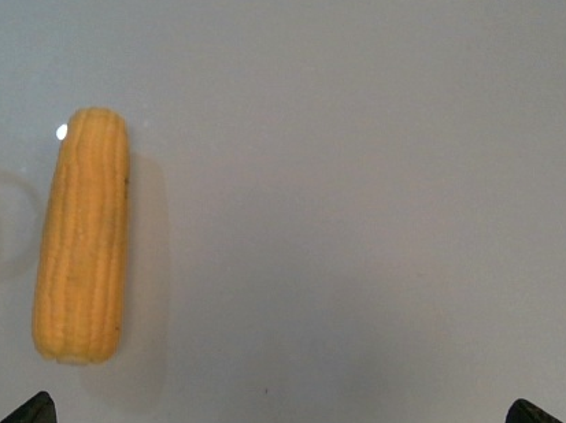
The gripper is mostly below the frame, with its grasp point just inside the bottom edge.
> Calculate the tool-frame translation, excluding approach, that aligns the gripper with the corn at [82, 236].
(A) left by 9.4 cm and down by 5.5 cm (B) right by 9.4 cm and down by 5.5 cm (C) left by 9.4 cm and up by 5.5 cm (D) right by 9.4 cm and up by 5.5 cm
(A) left by 9.4 cm and down by 5.5 cm
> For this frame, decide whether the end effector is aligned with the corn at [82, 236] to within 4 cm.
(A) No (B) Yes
(A) No
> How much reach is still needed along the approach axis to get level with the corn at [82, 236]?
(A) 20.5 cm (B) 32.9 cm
(A) 20.5 cm
